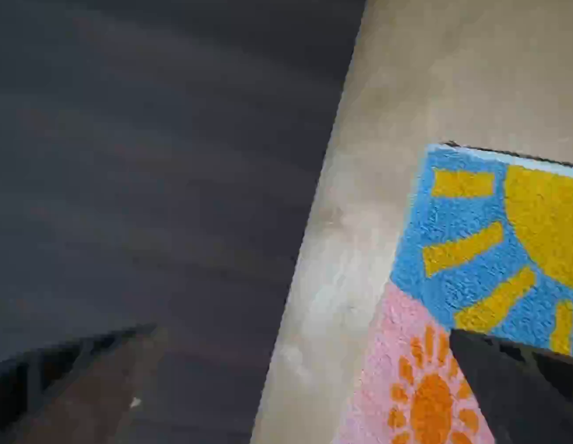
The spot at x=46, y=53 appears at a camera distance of 90.1 centimeters.
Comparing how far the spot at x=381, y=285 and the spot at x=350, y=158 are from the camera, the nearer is the spot at x=381, y=285.
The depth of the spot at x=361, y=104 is 47.9 centimeters.
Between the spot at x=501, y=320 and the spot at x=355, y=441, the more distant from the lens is the spot at x=355, y=441.
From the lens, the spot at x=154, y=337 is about 10.5 centimeters away.
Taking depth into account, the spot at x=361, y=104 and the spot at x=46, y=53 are 78.7 centimeters apart.
